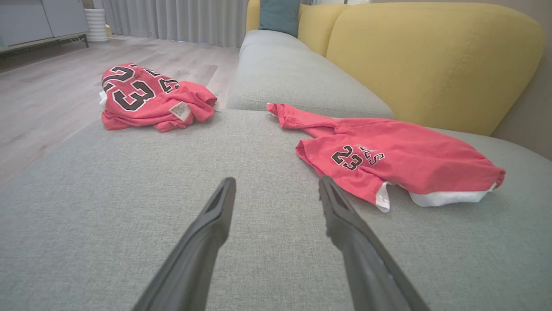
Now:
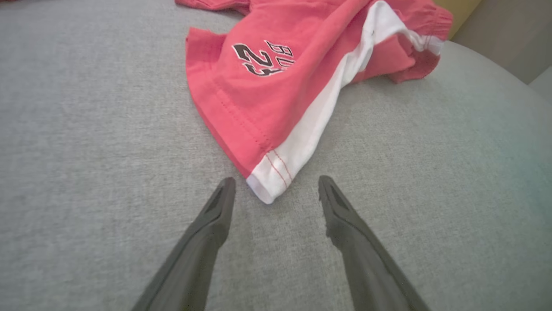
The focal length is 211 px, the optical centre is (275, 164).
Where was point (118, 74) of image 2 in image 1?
[250, 182]
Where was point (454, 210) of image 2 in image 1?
[478, 292]
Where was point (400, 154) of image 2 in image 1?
[431, 245]
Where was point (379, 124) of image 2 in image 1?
[414, 221]
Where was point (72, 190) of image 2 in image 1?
[237, 248]
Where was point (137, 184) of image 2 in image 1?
[267, 249]
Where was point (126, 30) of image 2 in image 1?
[249, 151]
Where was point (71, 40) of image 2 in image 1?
[222, 158]
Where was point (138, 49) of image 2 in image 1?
[258, 165]
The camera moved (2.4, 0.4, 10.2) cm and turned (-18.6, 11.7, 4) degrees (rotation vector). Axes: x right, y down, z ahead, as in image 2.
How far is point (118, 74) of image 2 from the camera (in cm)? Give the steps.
In image 1: (250, 182)
Lens distortion: too large to triangulate
Estimated depth ~ 14.0 cm
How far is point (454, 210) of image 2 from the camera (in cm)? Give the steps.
In image 1: (478, 292)
Lens distortion: too large to triangulate
Estimated depth ~ 14.8 cm
